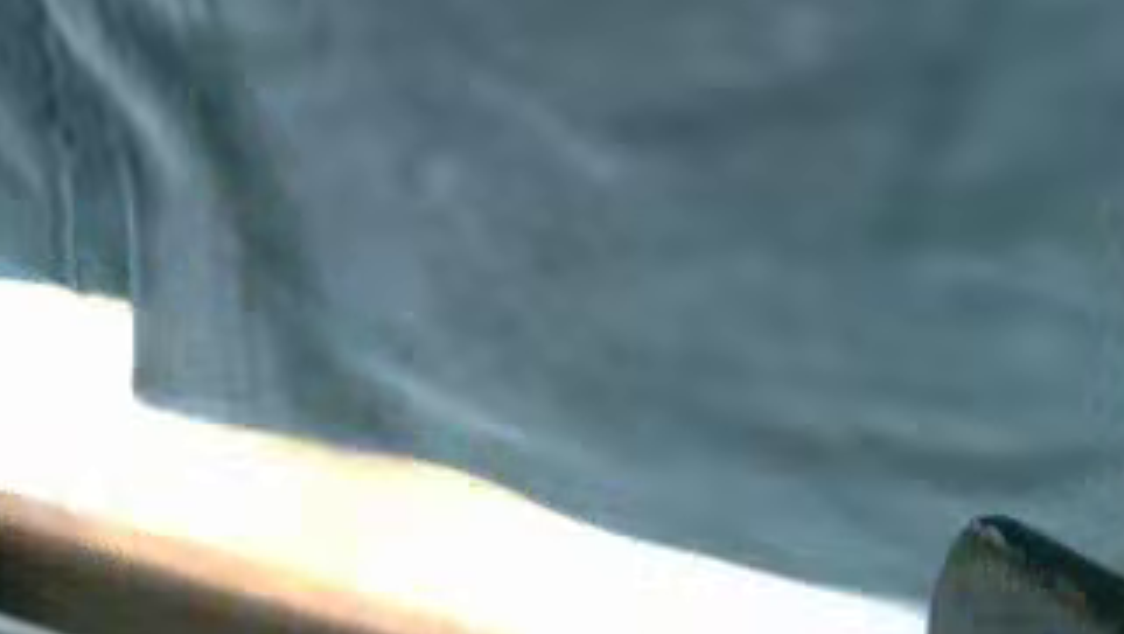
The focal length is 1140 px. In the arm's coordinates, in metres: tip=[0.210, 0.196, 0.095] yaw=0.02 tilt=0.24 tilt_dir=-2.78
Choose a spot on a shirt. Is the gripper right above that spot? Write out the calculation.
Shirt: at (625, 22)
Where the gripper would land: (561, 42)
Gap right in the picture ~ 0.010 m
Gap up in the picture ~ 0.004 m
Picture right, in the arm's axes = (cos(yaw), sin(yaw)) = (cos(0.02), sin(0.02)) = (1.000, 0.020)
Picture up, in the arm's axes = (-sin(yaw), cos(yaw)) = (-0.020, 1.000)
Move = gap right * picture right + gap up * picture up = 0.010 * (1.000, 0.020) + 0.004 * (-0.020, 1.000) = (0.010, 0.004) m
Goal = tip + move = (0.210, 0.196) + (0.010, 0.004) = (0.220, 0.200) m
Length of the move = sqrt(0.010**2 + 0.004**2) = 0.011 m
Lined up (within 0.02 m)? 0.011 < 0.02, so yes
